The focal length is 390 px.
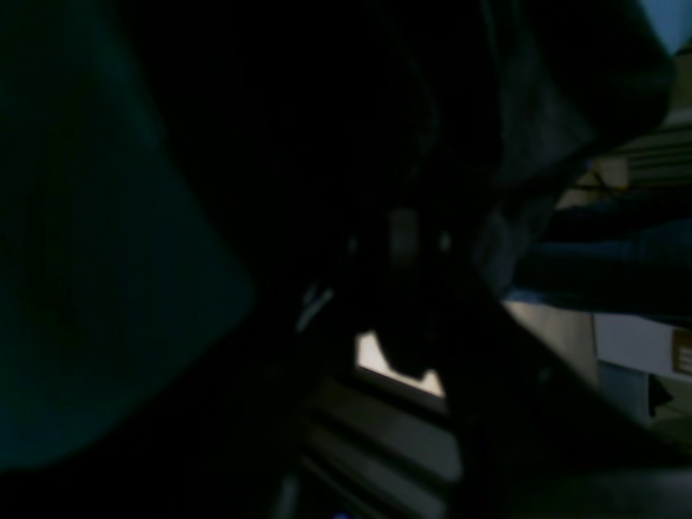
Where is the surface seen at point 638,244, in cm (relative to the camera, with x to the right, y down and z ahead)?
(54.8, -2.9, 67.3)

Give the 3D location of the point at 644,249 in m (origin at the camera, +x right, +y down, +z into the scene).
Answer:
(0.550, -0.019, 0.660)

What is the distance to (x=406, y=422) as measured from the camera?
221 millimetres

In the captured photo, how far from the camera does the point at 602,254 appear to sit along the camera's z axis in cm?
71.7

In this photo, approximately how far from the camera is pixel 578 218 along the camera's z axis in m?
0.813

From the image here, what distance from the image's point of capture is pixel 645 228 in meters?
0.692

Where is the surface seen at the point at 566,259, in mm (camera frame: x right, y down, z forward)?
(459, -1, 766)

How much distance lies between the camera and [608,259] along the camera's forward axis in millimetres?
707

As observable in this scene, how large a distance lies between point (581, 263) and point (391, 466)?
72.1 centimetres

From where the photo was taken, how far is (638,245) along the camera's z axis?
0.673 meters

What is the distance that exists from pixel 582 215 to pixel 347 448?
82.1 cm

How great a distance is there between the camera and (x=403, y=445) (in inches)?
8.08

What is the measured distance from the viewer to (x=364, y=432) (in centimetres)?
21.8

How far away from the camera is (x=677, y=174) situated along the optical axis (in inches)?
26.37

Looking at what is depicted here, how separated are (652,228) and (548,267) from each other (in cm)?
19.9
